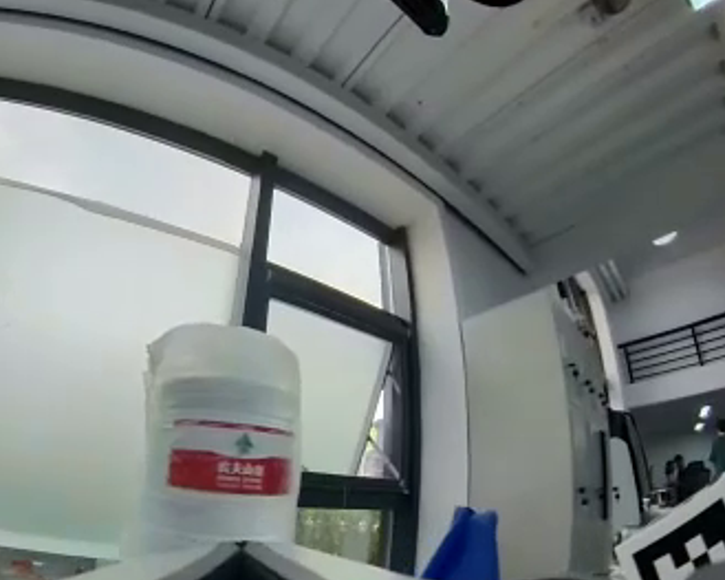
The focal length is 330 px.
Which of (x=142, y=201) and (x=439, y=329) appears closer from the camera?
(x=142, y=201)

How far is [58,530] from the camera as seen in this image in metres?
0.495

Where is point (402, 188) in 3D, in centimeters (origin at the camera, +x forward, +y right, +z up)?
(191.9, 22.4, 54.7)

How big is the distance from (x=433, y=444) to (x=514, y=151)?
1.769 m

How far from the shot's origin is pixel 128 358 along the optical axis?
0.874 meters

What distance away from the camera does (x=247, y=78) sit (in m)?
1.414

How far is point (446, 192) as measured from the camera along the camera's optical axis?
2112 mm

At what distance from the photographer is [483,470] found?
125.0 centimetres

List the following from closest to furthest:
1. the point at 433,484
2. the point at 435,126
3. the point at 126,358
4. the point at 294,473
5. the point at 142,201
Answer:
the point at 294,473
the point at 126,358
the point at 142,201
the point at 433,484
the point at 435,126

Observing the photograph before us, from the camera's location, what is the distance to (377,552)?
1307 millimetres

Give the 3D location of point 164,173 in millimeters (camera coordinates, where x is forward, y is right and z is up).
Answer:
(1306, -817, 563)

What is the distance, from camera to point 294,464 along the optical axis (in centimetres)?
45.1

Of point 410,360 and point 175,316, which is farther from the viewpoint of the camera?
point 410,360

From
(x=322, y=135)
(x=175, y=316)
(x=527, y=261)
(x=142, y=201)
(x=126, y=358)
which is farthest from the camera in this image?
(x=527, y=261)

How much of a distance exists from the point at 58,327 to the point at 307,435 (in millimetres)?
1009

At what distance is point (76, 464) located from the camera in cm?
62.1

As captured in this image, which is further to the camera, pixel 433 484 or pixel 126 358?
pixel 433 484

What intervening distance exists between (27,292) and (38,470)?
591 mm

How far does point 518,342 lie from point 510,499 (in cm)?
60.5

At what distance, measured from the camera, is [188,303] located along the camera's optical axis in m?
1.110

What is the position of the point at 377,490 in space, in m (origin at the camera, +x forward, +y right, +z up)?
(1.265, 0.110, -0.820)

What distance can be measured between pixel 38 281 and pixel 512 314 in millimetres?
1809

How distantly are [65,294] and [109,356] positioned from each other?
269 mm
